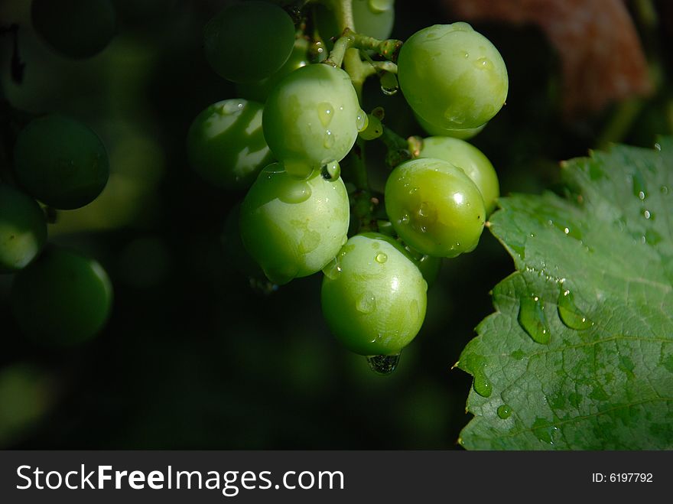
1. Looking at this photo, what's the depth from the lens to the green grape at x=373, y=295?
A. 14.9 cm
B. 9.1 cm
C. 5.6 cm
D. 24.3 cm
A.
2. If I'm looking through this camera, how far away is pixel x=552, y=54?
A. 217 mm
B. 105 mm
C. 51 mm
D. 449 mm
A.
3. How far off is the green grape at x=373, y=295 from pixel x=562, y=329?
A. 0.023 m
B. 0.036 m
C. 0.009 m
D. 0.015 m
B.
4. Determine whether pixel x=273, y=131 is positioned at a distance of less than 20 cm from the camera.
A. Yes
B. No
A.
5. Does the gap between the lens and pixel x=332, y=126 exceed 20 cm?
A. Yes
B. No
B.
